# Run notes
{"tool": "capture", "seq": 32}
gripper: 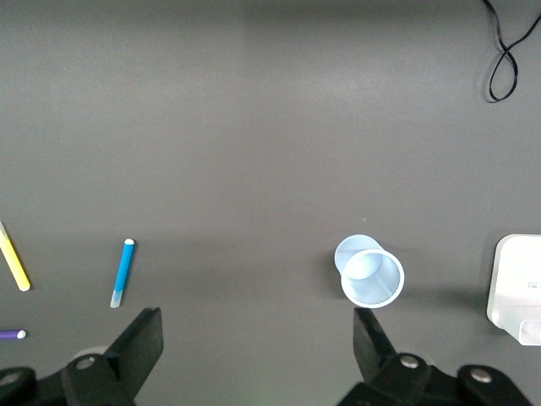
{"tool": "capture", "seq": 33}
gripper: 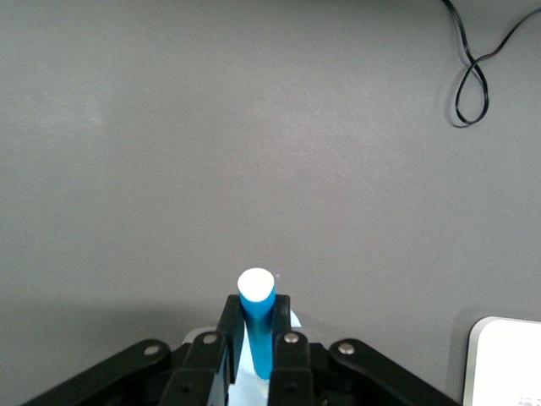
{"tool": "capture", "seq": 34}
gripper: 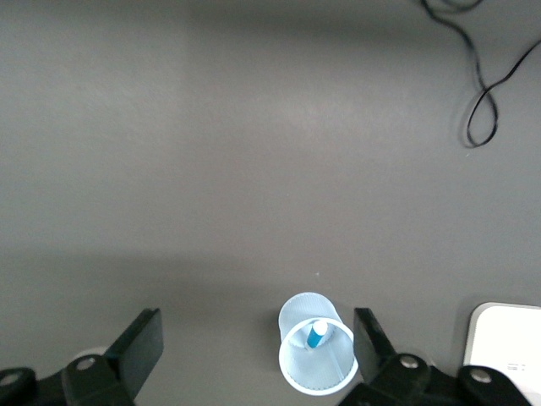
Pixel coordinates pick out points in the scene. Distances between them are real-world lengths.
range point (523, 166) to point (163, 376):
0.581 m
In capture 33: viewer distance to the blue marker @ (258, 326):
0.146 m
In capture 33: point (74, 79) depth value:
0.337 m
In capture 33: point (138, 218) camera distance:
0.338 m
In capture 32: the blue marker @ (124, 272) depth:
0.574 m
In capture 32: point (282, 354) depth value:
0.603 m
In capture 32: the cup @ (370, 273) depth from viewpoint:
0.537 m
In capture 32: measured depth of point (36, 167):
0.554 m
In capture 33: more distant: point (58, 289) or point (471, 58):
point (471, 58)
